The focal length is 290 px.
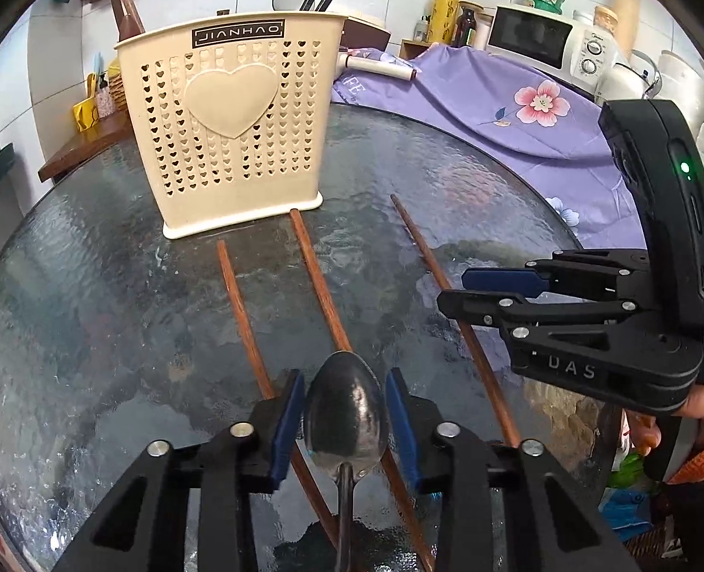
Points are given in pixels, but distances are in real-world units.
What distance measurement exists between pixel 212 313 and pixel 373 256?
0.113 metres

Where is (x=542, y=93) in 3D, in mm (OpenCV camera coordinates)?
(510, -527, 514)

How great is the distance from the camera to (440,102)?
0.606 metres

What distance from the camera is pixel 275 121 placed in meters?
0.161

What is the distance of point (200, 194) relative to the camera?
0.581 feet

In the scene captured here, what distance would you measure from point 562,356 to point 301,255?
0.538ft

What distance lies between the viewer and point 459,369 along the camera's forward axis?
5.88 inches

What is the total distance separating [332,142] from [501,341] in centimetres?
30.9

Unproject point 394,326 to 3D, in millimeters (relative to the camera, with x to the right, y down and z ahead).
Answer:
(25, 23, 164)

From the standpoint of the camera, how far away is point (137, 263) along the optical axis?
0.563ft

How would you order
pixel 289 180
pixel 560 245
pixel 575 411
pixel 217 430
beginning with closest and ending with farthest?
pixel 217 430, pixel 575 411, pixel 289 180, pixel 560 245

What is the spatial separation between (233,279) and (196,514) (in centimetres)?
13.7

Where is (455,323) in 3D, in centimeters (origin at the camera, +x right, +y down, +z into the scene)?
(6.4, 2.3, 17.1)

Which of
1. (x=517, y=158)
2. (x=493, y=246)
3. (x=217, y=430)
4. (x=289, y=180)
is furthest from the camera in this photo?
(x=517, y=158)

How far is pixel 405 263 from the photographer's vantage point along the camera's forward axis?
0.659ft

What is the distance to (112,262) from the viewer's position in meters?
0.170

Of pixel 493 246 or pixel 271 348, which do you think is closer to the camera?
pixel 271 348

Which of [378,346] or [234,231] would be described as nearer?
[378,346]

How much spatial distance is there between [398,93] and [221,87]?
0.656 metres

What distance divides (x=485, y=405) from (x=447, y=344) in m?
0.042

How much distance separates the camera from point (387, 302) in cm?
17.5

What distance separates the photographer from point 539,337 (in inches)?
3.50

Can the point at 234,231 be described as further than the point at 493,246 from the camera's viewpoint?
No
